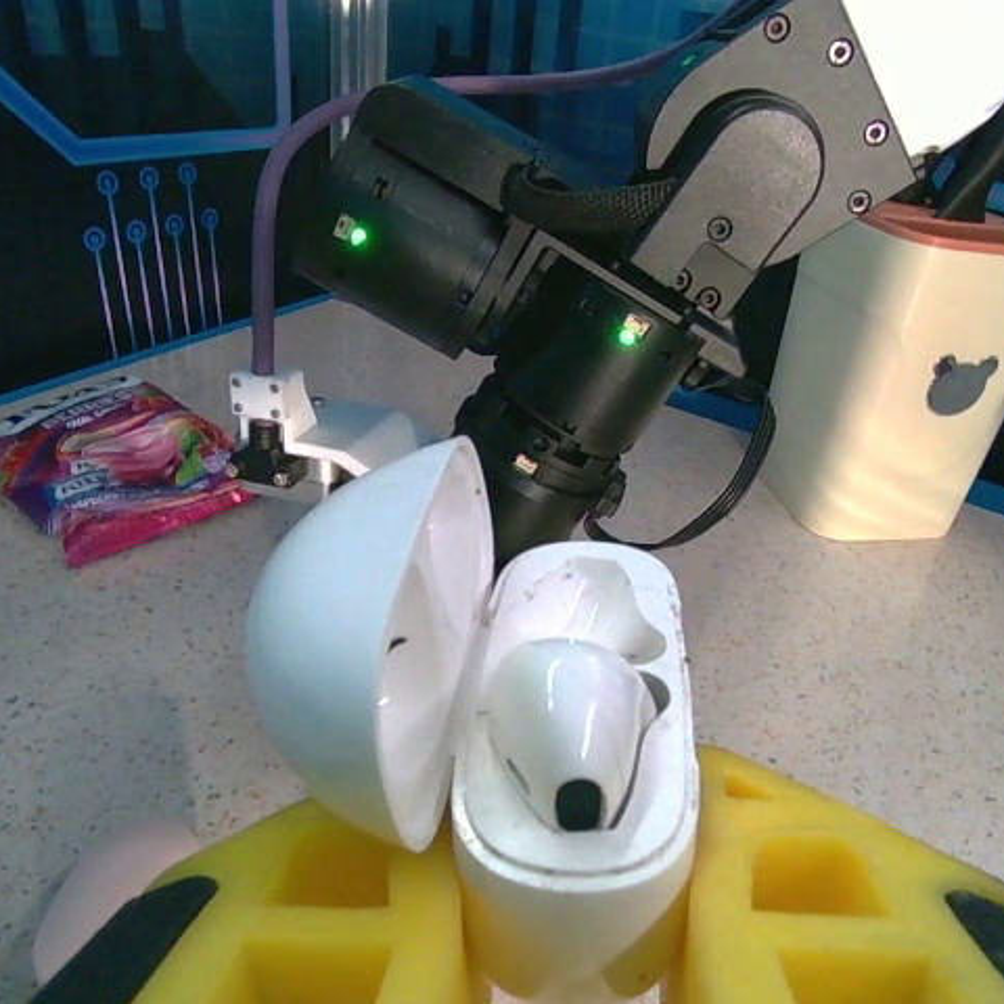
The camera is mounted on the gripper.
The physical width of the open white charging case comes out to 4 centimetres.
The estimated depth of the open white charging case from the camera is 6 centimetres.
